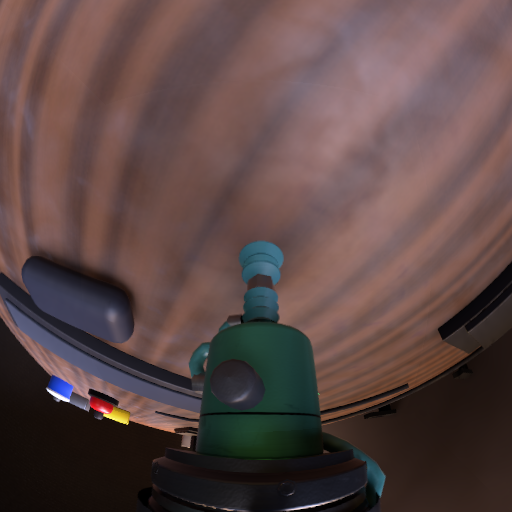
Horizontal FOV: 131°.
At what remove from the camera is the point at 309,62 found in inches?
2.44

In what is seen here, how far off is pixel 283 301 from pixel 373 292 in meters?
0.07

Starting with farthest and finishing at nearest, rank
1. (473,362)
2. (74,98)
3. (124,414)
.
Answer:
(473,362), (124,414), (74,98)

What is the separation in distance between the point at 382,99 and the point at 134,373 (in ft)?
1.10

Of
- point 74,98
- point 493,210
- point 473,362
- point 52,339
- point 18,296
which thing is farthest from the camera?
point 473,362

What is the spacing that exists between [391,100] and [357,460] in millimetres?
129

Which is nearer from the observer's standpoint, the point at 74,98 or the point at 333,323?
the point at 74,98

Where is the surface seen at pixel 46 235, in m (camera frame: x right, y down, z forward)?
(-0.156, -0.015, 0.115)

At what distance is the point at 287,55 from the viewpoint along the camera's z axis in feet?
0.20

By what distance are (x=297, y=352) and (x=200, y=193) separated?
0.261 feet

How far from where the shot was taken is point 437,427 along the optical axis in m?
0.72

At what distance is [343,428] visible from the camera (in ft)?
4.30

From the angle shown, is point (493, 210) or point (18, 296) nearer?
point (493, 210)

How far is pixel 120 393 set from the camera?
41.3 cm

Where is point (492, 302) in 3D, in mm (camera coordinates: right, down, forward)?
(241, 47, 132)

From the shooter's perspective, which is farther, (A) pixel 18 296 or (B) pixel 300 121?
(A) pixel 18 296

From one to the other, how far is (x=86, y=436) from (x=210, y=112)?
10.337ft

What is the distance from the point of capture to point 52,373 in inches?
19.42

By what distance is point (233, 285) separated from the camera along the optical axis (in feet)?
0.46

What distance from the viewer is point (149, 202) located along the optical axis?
0.337 feet

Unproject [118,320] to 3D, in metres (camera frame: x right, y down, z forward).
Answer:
(-0.094, 0.044, 0.129)

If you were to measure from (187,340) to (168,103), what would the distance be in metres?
0.18

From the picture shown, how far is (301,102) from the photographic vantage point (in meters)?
0.07
